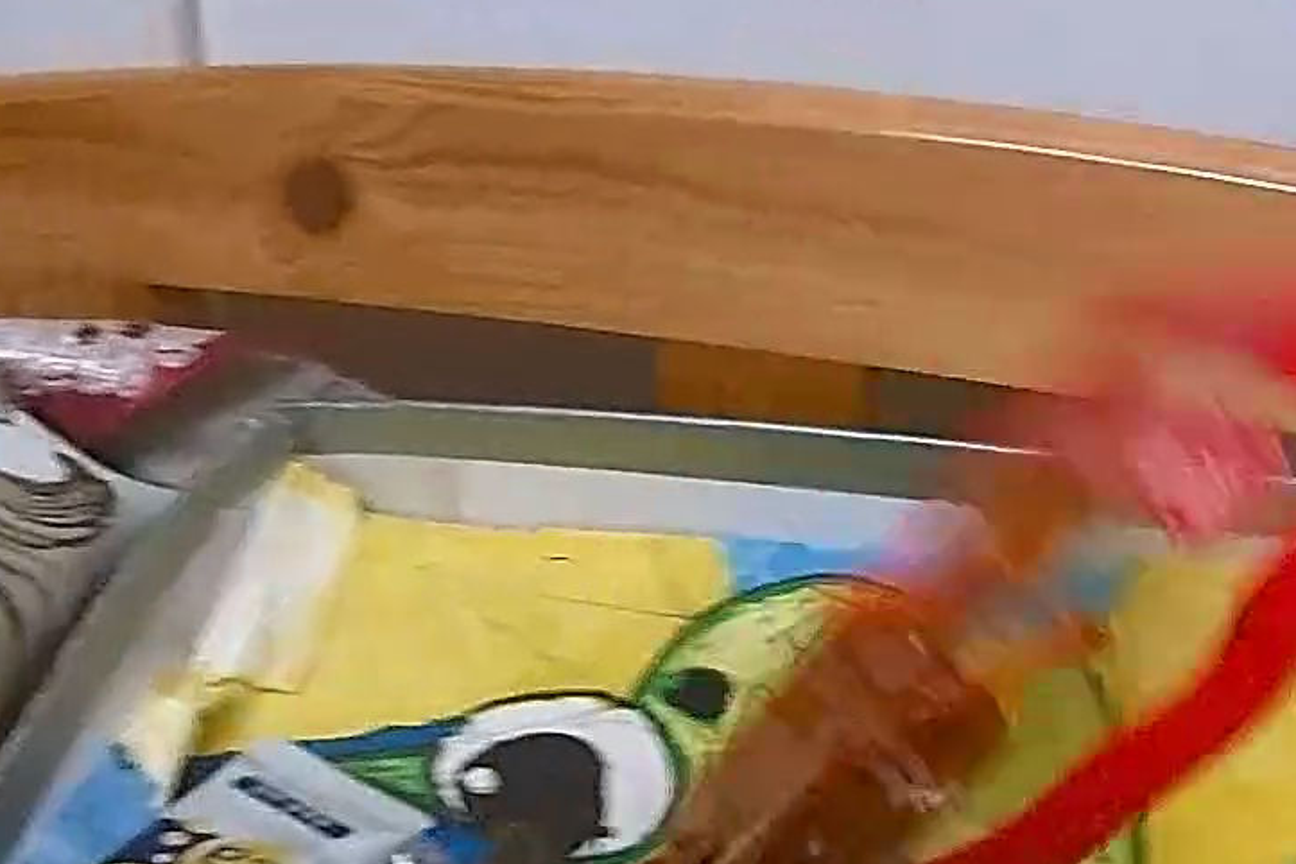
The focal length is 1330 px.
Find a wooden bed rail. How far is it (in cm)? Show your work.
Pixel: (803, 226)
Opposite edges: (785, 370), (824, 91)
Apparent span = √((824 − 785)² + (370 − 91)²) = 282 px
Real span ≈ 5.9 cm
Distance from the camera = focal length × real span / apparent span = 1330 × 5.9 / 282 = 27.8 cm
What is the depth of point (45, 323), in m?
0.302
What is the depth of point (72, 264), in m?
0.323
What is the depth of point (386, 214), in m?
0.291
